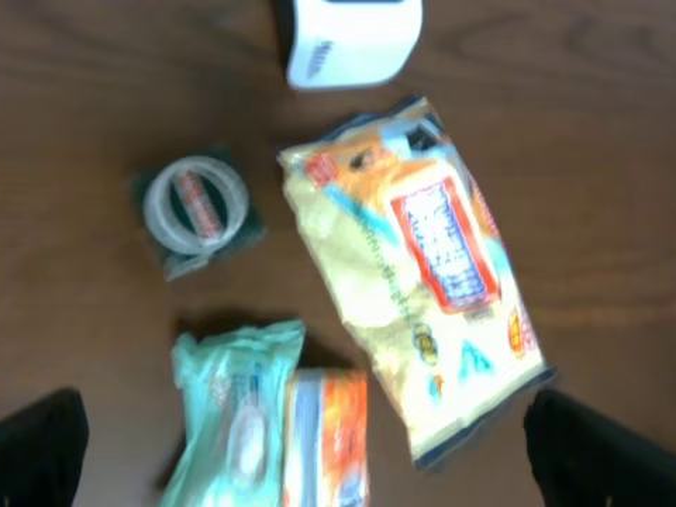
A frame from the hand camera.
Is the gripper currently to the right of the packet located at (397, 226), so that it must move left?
No.
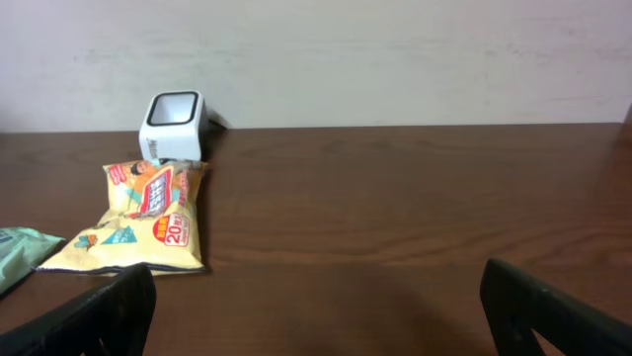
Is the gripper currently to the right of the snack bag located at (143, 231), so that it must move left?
Yes.
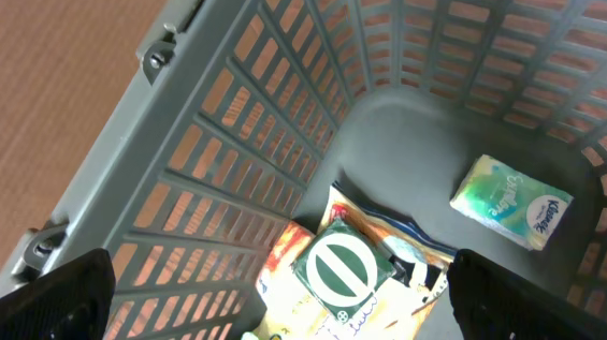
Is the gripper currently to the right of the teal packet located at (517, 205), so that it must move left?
No.
